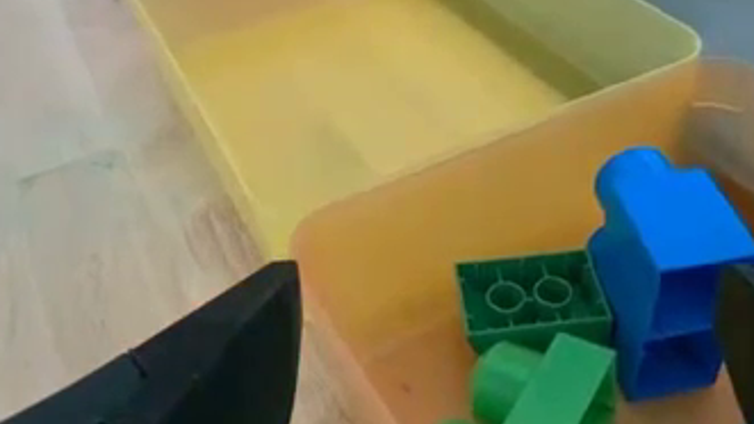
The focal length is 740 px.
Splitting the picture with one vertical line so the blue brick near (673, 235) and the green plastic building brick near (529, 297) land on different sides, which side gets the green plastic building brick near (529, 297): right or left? Left.
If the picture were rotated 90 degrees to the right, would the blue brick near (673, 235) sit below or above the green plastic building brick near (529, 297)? Below.
